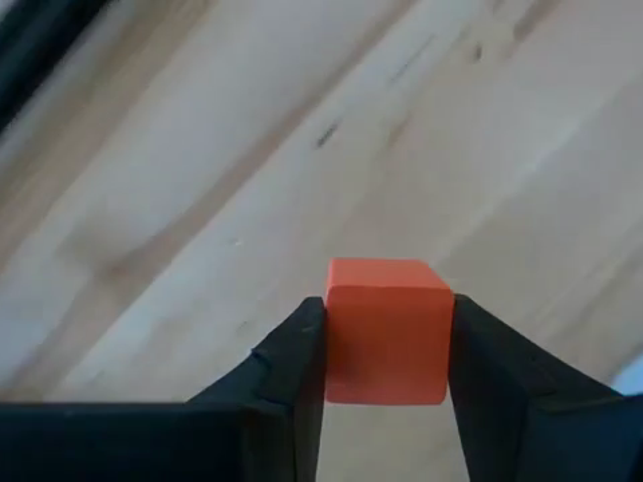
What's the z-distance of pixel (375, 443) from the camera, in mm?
209
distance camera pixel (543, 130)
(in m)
0.182
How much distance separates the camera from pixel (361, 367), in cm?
9.8
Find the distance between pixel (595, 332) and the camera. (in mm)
190
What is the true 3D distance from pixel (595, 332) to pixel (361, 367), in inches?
5.9
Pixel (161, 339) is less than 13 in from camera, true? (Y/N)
Y
